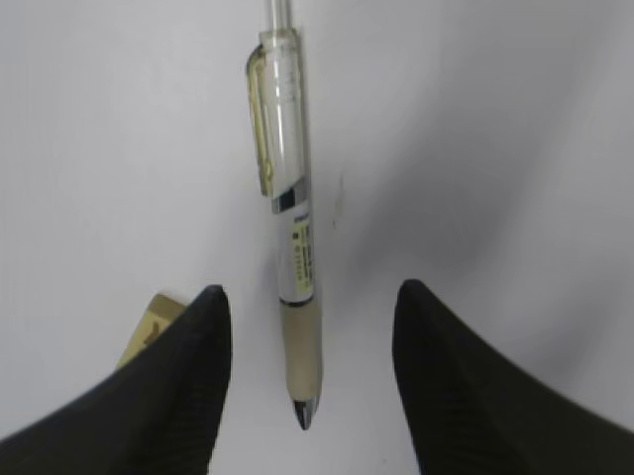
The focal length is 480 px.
Tell me whether the surface at (545, 398) is closer to the camera than the surface at (486, 269).
Answer: yep
How far away does the surface at (403, 332) sit from the point where this was shot? (in millimeters)
Answer: 110
Roughly how far is the surface at (545, 398) from the surface at (306, 18) in the actual scene? (in millimeters)
Answer: 111
If you measured straight from the surface at (121, 173) to the surface at (54, 417) with a ruler, what would you get? (in millimeters)
Answer: 96
Depth of the surface at (121, 173) from the viewer? (in millimeters)
Answer: 151
